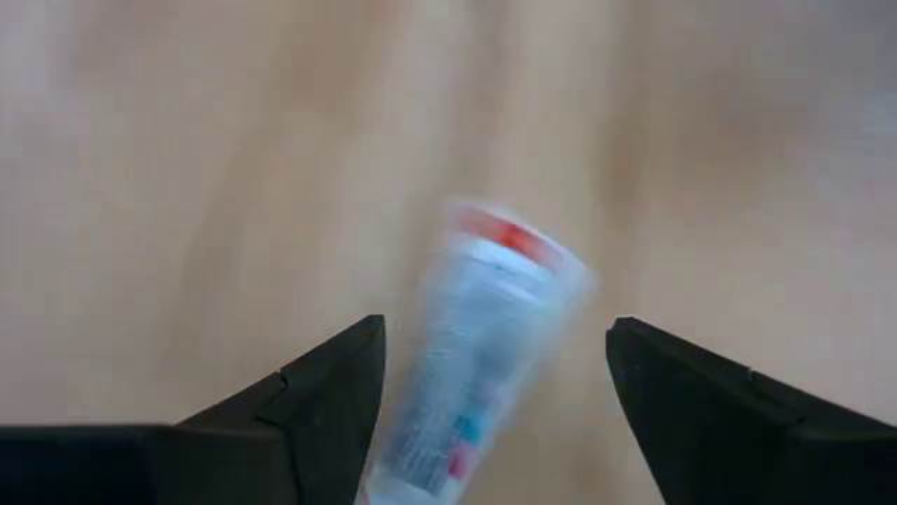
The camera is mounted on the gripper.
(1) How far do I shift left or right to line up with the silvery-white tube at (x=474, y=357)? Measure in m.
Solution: left by 0.005 meters
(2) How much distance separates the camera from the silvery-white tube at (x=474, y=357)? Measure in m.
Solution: 0.116 meters
